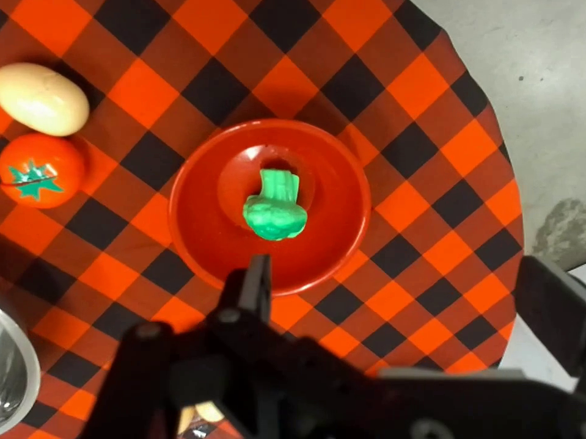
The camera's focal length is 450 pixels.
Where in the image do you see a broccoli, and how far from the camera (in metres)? (x=275, y=210), 0.367m
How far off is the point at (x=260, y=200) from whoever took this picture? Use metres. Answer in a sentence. By my estimate, the point at (x=260, y=200) is 0.380m from the camera.
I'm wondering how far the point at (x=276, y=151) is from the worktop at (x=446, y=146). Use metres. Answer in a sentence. The vector from the worktop at (x=446, y=146) to the point at (x=276, y=151) has a length of 0.157m.
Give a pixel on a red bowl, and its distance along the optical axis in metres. (x=335, y=213), 0.401m
